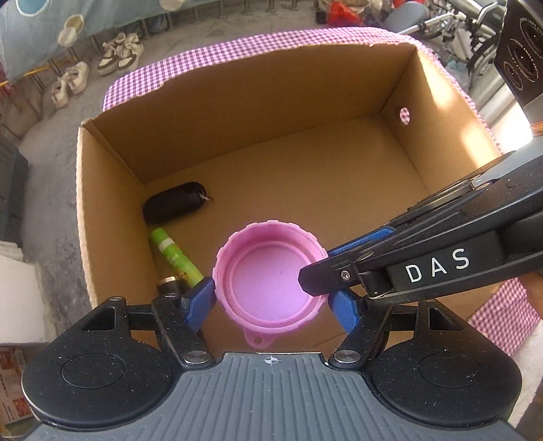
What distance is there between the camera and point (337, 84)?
0.207 m

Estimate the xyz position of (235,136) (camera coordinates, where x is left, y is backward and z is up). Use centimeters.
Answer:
(3.5, -22.8, 8.2)

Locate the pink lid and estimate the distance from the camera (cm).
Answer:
(272, 282), 15.0 cm

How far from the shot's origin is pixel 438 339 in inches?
2.42

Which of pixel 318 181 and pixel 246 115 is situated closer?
pixel 246 115

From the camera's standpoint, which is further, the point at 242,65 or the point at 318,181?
the point at 318,181

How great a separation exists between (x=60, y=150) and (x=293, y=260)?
1.135 m

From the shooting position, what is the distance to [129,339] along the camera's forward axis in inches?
2.47

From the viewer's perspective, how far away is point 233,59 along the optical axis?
15.0cm

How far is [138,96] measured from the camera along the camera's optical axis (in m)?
0.144

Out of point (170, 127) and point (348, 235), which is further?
point (348, 235)

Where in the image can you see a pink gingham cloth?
[210,61]

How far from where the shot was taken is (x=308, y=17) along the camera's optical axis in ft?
3.531

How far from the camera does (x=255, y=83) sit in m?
0.178

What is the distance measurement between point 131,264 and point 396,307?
169 millimetres

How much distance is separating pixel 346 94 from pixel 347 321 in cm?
21.5

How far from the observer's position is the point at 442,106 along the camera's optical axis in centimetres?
19.1

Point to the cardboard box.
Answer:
[272, 112]

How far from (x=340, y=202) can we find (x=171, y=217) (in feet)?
0.516

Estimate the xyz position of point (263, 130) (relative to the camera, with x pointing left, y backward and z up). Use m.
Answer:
(0.009, -0.234, 0.090)
